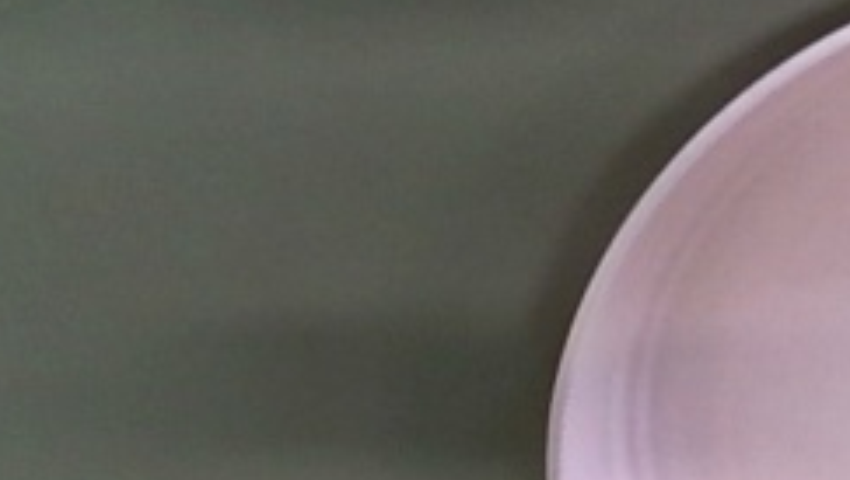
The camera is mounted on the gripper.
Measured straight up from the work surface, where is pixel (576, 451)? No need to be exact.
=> 20 millimeters
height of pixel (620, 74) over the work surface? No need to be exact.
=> 0 millimeters
